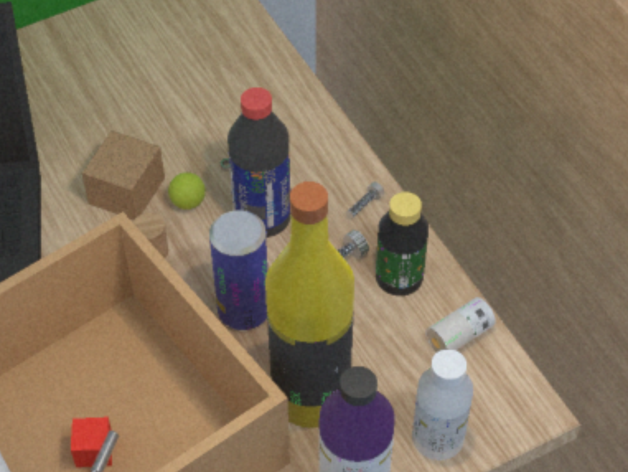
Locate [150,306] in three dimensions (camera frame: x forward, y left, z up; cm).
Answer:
(129.7, 16.3, -7.0)

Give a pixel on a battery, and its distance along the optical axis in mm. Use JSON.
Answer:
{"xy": [460, 325], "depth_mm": 1271}

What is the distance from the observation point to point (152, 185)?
139.9 cm

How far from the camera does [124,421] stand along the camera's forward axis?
4.067 ft

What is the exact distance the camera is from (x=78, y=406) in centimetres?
124.9

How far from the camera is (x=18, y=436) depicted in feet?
4.034

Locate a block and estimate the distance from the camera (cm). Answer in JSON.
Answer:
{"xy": [88, 439], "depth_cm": 119.0}

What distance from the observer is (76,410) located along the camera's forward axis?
1.247 metres

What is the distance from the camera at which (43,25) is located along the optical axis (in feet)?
5.166

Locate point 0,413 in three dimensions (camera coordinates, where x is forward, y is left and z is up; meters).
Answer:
(1.245, 0.302, -0.171)

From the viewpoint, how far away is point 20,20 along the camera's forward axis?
61.55 inches

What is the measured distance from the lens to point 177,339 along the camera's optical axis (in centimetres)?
127.8
